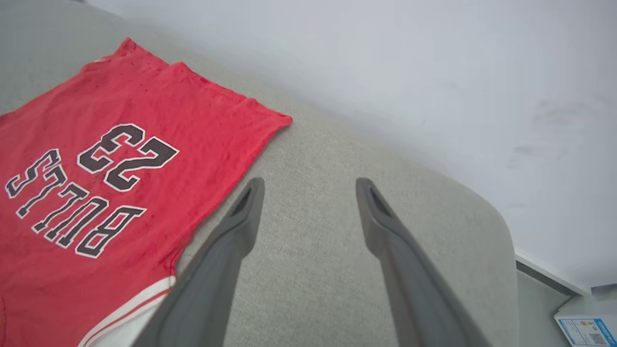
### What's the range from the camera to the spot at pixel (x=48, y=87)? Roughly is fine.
around 33 centimetres

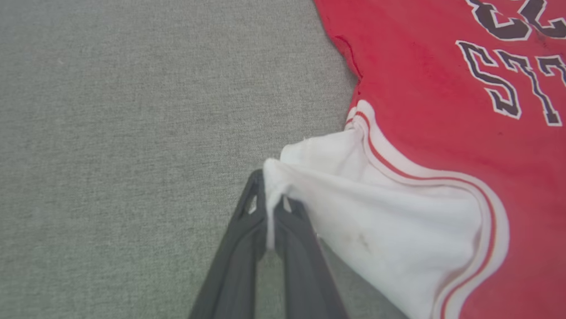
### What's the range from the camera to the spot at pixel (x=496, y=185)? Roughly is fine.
around 15 centimetres

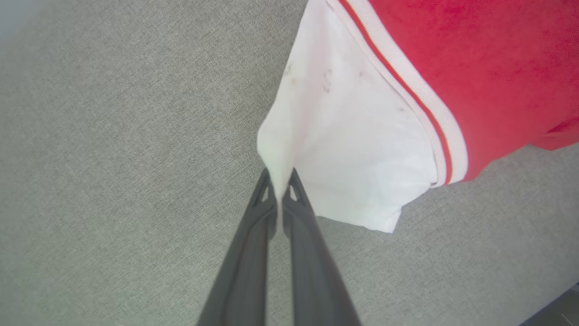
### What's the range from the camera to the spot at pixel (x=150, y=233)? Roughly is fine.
around 17 centimetres

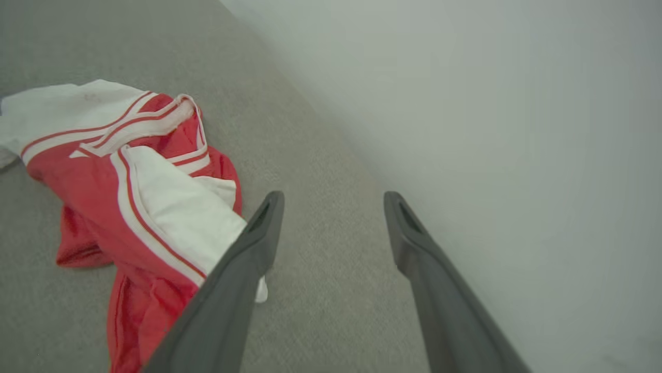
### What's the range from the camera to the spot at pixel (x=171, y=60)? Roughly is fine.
around 34 centimetres

